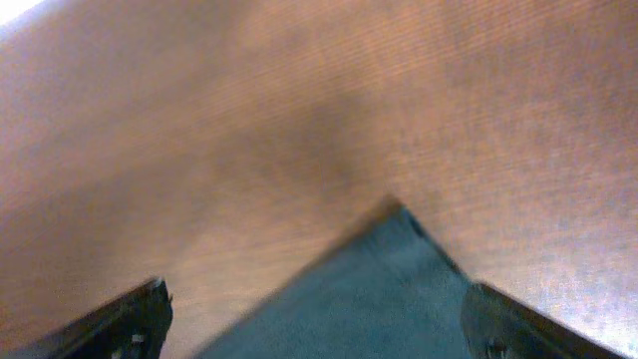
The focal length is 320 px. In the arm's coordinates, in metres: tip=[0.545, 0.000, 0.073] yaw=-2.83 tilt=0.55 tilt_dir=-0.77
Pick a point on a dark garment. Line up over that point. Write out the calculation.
Dark garment: at (371, 307)
Spot straight below the gripper: (358, 252)
Error right in the image ≈ 0.007 m
Error up in the image ≈ -0.028 m
Image right, in the arm's axes = (cos(yaw), sin(yaw)) = (cos(-2.83), sin(-2.83)) = (-0.952, -0.307)
Image up, in the arm's axes = (-sin(yaw), cos(yaw)) = (0.307, -0.952)
Move = error right × image right + error up × image up = 0.007 × (-0.952, -0.307) + (-0.028) × (0.307, -0.952) = (-0.015, 0.025) m
New position = tip + move = (0.545, 0.000) + (-0.015, 0.025) = (0.530, 0.025) m
Length of the move = √((-0.015)² + 0.025²) = 0.029 m
Lined up before the move (within 0.02 m)? 0.029 ≥ 0.02, so no
